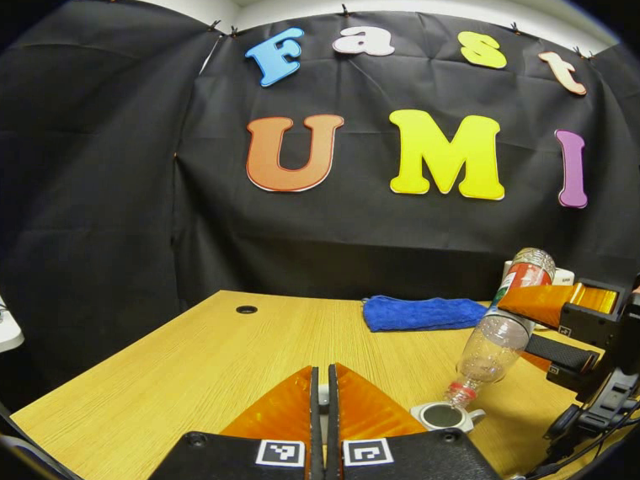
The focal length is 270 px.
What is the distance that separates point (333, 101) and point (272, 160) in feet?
0.957

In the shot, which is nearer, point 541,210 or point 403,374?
point 403,374

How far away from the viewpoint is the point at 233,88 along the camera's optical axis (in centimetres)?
78.3

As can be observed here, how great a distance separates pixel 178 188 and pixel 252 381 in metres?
0.708

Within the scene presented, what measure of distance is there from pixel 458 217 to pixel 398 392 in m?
0.534

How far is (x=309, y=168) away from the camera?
73.4 cm

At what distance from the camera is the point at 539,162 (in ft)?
1.872

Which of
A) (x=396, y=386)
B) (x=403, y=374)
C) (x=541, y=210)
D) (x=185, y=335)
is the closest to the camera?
(x=396, y=386)

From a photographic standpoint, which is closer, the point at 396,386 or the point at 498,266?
the point at 396,386

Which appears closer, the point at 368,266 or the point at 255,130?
the point at 368,266

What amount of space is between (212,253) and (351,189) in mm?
478

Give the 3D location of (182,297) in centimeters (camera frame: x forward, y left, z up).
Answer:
(76.6, 45.0, -20.6)

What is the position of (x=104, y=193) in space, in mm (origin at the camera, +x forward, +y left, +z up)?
(528, 574, 153)

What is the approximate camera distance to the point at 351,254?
2.282 ft

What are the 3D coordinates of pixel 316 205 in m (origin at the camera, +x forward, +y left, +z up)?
(0.721, 0.010, 0.108)

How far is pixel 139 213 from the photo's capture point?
64.0 centimetres

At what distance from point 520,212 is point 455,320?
0.412 metres

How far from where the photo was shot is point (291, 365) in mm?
362

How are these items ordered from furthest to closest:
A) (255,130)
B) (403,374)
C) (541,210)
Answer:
(255,130) → (541,210) → (403,374)

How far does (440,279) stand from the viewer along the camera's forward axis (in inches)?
26.02

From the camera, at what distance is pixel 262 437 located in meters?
0.071

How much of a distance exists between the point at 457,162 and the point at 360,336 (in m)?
0.568

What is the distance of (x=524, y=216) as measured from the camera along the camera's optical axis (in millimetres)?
596
